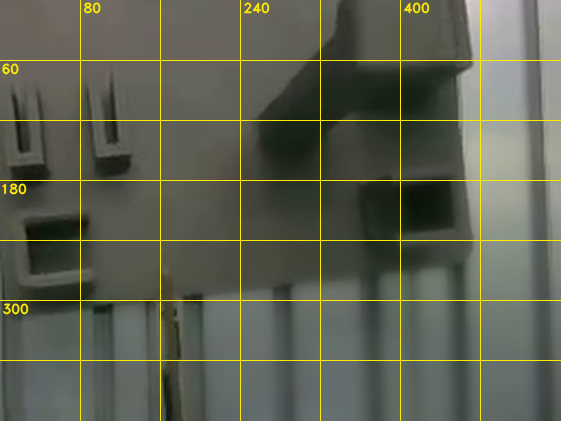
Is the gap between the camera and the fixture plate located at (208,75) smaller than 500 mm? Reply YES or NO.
YES
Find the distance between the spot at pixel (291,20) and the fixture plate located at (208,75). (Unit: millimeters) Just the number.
45
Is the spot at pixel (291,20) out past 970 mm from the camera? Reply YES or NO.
NO
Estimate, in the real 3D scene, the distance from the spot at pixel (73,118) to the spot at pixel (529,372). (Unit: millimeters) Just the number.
232
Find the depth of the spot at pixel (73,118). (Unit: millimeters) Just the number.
367
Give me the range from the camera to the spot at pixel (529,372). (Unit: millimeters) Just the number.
405
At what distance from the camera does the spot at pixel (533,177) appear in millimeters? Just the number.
417
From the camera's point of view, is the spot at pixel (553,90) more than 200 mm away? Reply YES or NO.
YES
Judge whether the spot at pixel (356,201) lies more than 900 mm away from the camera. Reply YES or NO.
NO
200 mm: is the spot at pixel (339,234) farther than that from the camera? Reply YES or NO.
YES
